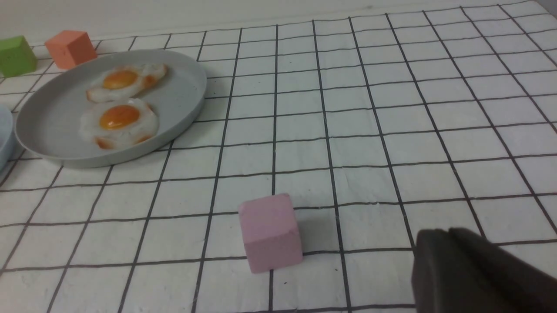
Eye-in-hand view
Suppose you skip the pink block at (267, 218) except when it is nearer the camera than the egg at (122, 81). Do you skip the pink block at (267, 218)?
no

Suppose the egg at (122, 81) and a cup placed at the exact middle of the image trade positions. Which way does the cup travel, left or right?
left

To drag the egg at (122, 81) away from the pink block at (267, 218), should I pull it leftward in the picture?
yes

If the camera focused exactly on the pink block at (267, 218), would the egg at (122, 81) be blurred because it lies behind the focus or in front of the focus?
behind the focus

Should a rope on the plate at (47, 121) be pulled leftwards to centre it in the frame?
no

